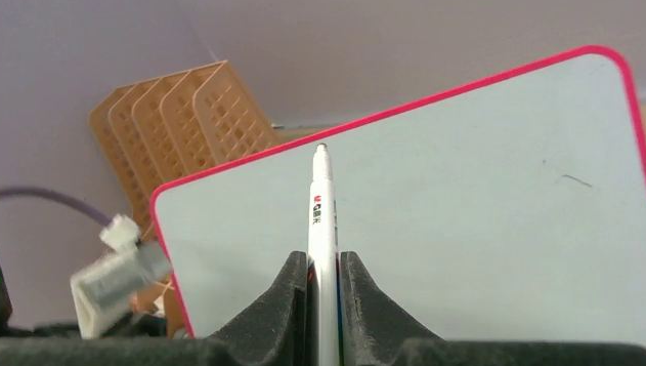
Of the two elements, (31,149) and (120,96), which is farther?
(120,96)

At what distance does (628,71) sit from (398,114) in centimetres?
15.0

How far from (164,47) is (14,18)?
0.821 ft

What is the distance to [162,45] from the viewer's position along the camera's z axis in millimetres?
892

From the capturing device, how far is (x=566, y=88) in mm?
296

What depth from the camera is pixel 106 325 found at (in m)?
0.27

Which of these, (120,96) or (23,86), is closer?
(23,86)

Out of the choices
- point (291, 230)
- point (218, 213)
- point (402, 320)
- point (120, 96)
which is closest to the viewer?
point (402, 320)

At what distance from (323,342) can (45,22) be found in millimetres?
830

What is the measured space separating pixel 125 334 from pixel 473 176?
0.26 meters

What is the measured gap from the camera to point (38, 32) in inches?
28.72

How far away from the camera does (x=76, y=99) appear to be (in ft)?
2.53

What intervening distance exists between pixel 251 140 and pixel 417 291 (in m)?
0.37

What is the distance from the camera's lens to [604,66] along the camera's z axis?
0.29m

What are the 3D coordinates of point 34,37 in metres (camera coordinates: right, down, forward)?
(-0.458, -0.230, 0.725)

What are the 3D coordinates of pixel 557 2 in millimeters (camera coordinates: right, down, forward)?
(298, -228, 573)

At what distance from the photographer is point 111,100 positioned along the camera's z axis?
31.20 inches

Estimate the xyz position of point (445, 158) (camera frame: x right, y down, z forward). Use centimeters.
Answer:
(9.1, -1.8, 33.1)

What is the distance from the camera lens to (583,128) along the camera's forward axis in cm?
29.4

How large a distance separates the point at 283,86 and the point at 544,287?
28.84 inches

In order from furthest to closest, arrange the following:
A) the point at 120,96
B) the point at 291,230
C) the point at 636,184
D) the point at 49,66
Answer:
the point at 120,96
the point at 49,66
the point at 291,230
the point at 636,184

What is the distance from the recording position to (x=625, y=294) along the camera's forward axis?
11.36 inches

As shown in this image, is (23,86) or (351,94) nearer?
(23,86)
